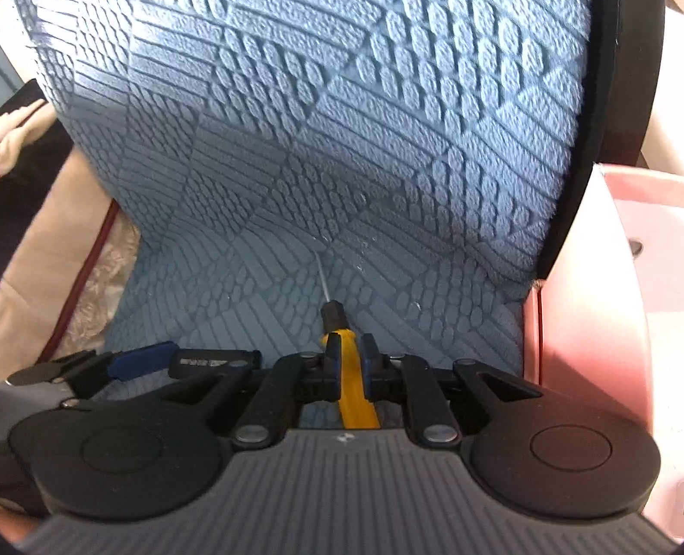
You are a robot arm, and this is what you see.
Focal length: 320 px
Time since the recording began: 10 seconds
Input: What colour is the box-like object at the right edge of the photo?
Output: The box-like object on the right is pink.
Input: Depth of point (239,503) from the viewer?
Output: roughly 3.9 cm
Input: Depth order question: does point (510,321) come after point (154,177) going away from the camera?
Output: nope
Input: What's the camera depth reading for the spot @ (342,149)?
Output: roughly 15.9 cm
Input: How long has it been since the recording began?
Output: 10 seconds
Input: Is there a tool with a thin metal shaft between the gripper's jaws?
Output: Yes, a tool with a thin metal shaft is between the jaws.
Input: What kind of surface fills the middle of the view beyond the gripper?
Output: A blue, quilted-looking textured surface
